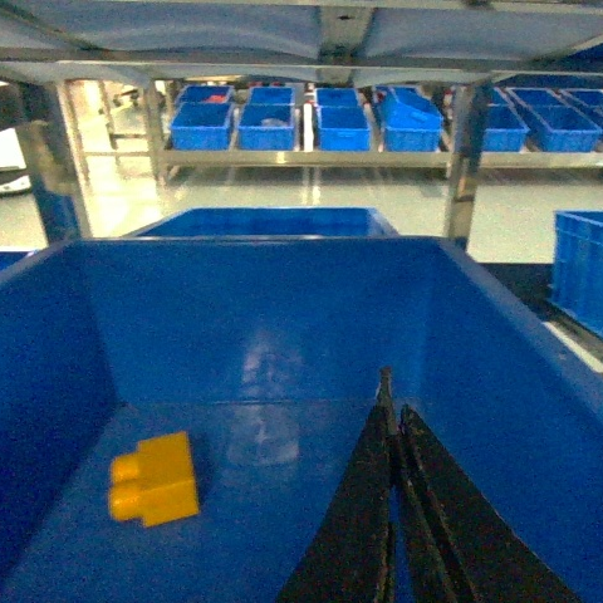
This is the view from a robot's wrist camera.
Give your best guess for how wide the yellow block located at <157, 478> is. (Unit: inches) 2.3
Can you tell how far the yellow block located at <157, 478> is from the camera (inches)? 13.8
